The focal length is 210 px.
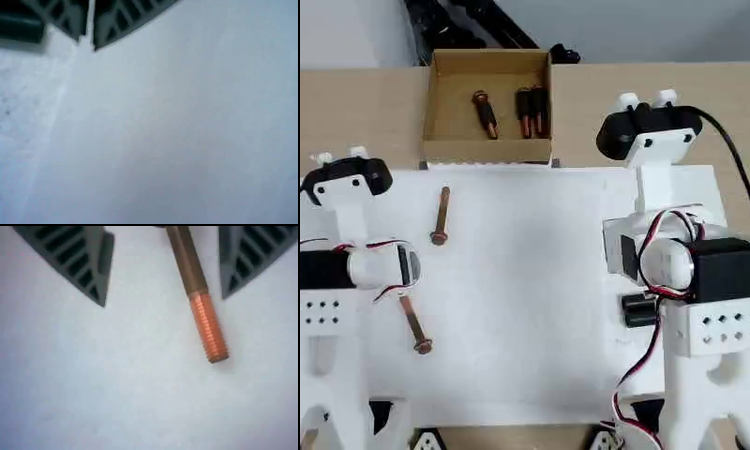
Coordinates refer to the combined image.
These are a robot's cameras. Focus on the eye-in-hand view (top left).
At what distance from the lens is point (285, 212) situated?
0.279 metres

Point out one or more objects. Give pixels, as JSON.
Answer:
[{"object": "black sleeve", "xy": [21, 28]}]

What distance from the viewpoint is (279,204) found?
0.911ft

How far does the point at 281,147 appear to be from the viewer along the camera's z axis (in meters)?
0.269

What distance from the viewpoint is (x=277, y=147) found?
0.883ft

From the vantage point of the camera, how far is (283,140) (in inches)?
10.57

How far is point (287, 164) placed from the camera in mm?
272

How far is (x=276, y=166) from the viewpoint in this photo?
27.2 centimetres

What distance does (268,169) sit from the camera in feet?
0.892
